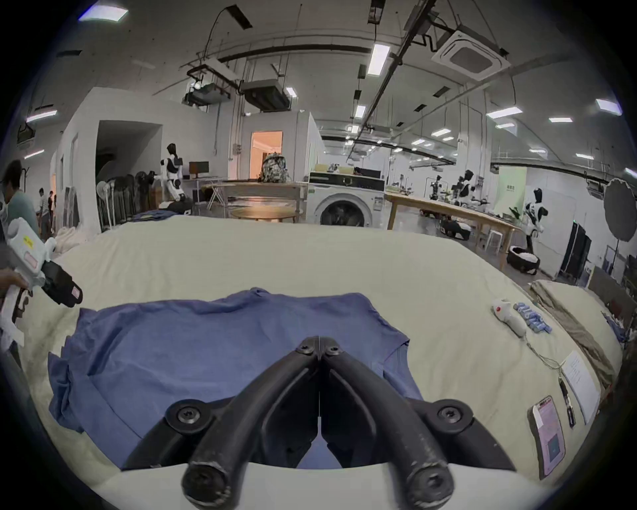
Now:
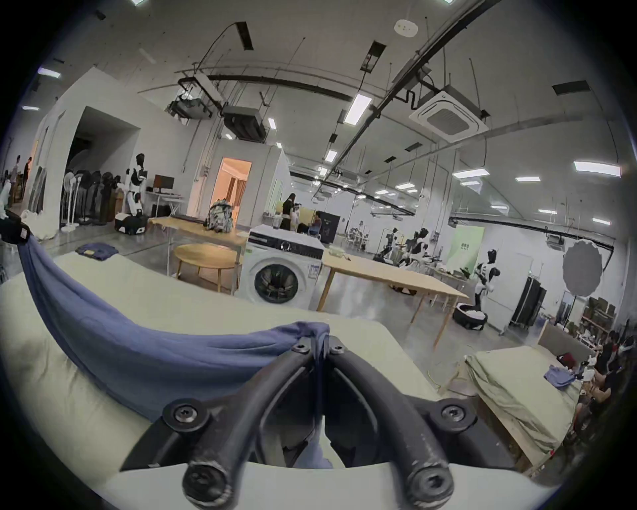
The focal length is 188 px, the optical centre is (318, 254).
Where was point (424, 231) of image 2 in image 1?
[469, 173]
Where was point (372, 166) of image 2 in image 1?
[402, 117]
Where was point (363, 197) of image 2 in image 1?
[400, 150]
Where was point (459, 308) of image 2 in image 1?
[512, 250]
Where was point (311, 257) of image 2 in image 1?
[373, 189]
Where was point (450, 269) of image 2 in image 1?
[499, 212]
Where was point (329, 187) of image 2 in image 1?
[363, 144]
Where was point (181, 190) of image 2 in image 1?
[218, 171]
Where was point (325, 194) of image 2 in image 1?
[360, 153]
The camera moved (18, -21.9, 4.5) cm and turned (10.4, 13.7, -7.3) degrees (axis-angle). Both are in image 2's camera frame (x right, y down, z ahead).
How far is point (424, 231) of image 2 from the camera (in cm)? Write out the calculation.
Same point in image 1: (469, 173)
Lens distortion: too large to triangulate
Depth ≈ 380.6 cm
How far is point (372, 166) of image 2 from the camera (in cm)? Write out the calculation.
Same point in image 1: (402, 117)
Lens distortion: too large to triangulate
Depth ≈ 840.0 cm
